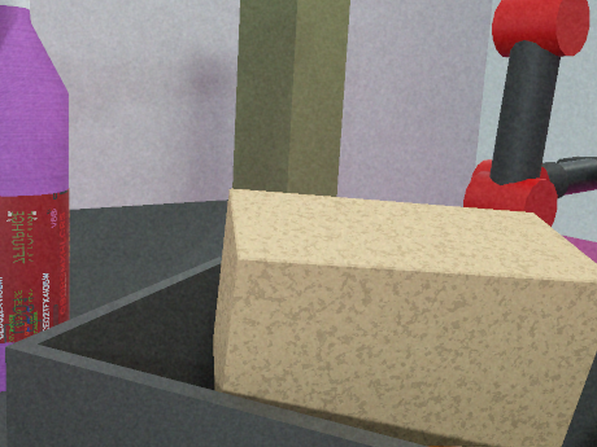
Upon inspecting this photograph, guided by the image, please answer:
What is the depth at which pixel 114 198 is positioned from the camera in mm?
2778

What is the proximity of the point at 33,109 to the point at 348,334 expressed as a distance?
32.1 centimetres

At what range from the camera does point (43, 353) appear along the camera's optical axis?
0.914ft

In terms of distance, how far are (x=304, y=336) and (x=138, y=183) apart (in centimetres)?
270.0

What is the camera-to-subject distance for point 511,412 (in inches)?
11.59

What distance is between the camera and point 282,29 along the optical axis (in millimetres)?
2389

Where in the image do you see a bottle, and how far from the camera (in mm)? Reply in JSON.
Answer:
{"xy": [7, 189], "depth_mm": 463}

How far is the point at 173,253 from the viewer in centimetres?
95.5

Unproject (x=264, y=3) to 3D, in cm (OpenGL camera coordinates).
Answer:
(-13.6, 85.8, -246.4)

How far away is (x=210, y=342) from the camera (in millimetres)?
450

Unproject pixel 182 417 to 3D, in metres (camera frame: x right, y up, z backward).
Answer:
(-0.046, -0.076, -0.251)

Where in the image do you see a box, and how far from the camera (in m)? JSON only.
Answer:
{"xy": [408, 318], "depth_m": 0.266}

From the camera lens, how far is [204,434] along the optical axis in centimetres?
24.9

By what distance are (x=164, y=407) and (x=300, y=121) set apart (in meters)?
2.214

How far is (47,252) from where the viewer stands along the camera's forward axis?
49.1cm
